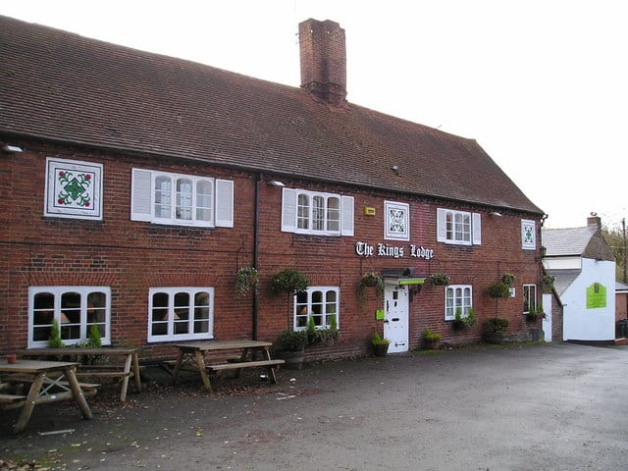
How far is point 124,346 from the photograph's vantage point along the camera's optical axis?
11.6 meters

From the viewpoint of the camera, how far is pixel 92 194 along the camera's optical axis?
11562 millimetres

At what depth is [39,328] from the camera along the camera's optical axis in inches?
427

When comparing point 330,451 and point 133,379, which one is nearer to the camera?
point 330,451

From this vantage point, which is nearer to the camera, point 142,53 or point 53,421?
point 53,421

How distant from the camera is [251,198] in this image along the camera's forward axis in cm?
1391

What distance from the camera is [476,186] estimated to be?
68.2ft

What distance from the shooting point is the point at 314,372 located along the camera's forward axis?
13.4 m

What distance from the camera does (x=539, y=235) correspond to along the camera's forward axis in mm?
23234

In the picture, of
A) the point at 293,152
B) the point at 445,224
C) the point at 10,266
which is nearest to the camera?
the point at 10,266

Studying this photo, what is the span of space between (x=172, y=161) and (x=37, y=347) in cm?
444

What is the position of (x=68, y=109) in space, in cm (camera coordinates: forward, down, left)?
(1212, -252, 491)

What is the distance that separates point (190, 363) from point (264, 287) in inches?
101

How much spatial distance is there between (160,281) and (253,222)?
8.64ft

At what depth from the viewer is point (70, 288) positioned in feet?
36.6

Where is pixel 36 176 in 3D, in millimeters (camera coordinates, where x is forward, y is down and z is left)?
(10922, -1069, 4993)

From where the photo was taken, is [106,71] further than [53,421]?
Yes

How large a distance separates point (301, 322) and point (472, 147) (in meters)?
12.9

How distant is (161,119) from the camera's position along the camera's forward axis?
13617mm

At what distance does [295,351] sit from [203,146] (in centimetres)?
506

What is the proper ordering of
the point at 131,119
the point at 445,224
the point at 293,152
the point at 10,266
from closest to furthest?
the point at 10,266, the point at 131,119, the point at 293,152, the point at 445,224

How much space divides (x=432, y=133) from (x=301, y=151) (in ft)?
28.8

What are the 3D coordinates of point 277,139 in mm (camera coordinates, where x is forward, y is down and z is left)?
(15656, -2470, 950)
